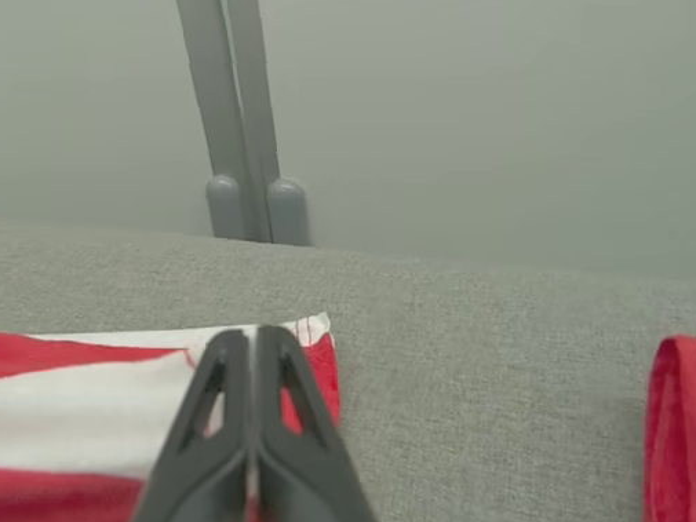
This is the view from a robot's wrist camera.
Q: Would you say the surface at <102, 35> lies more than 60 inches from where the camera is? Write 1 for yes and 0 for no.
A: 0
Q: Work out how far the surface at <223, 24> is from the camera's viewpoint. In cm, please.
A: About 62.0 centimeters.
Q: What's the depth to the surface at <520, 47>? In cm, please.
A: Estimated at 57.6 centimeters.
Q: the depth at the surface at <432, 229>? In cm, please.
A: That's 69.8 centimeters.
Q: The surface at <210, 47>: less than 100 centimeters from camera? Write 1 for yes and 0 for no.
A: 1
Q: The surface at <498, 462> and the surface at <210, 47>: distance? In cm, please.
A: They're about 50.4 centimeters apart.
